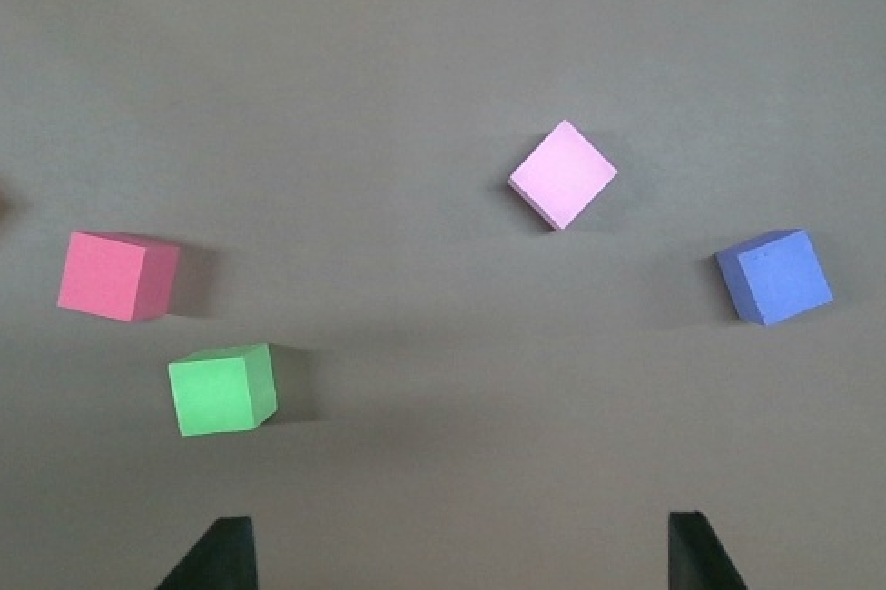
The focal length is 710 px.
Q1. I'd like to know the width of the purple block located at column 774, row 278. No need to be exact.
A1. 7 cm

